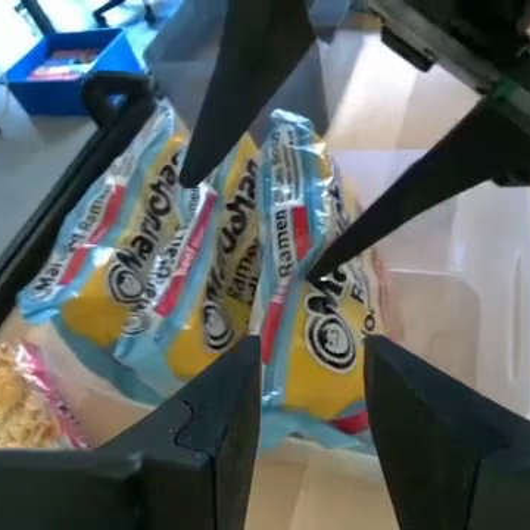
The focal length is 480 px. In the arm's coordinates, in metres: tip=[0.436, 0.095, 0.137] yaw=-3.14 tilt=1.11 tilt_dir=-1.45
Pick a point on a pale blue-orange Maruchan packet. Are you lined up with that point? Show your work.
Pale blue-orange Maruchan packet: pixel (312, 323)
Going straight down, the gripper lands at: (361, 521)
Gap right in the picture: about -0.004 m
Gap up in the picture: about 0.035 m
Picture right, in the arm's axes = (cos(yaw), sin(yaw)) = (cos(-3.14), sin(-3.14)) = (-1.000, -0.002)
Picture up, in the arm's axes = (-sin(yaw), cos(yaw)) = (0.002, -1.000)
Move = gap right * picture right + gap up * picture up = -0.004 * (-1.000, -0.002) + 0.035 * (0.002, -1.000) = (0.004, -0.035) m
Target = tip + move = (0.436, 0.095) + (0.004, -0.035) = (0.440, 0.060) m
Length of the move = sqrt(0.004^2 + (-0.035)^2) = 0.035 m
Lined up (within 0.02 m)? 0.035 >= 0.02, so no
